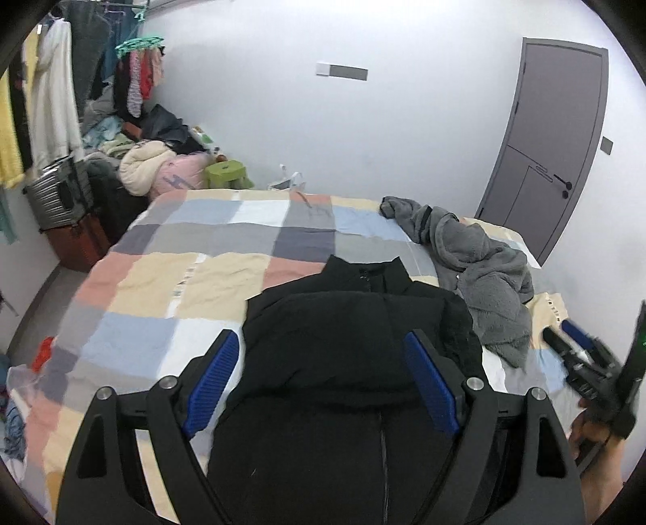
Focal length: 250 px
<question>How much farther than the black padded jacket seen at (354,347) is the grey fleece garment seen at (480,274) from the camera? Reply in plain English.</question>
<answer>8.2 inches behind.</answer>
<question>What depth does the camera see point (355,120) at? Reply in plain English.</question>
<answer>Around 58.3 inches.</answer>
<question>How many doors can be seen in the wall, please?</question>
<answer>One door</answer>
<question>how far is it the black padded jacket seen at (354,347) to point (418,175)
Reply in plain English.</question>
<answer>Roughly 68.4 inches in a straight line.</answer>
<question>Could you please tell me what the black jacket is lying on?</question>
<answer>The black jacket is lying on the checked bedcover.</answer>
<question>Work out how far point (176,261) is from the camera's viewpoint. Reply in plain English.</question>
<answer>Point (176,261) sits about 24.1 inches away.</answer>
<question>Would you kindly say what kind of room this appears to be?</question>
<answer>It appears to be a bedroom with white walls.</answer>
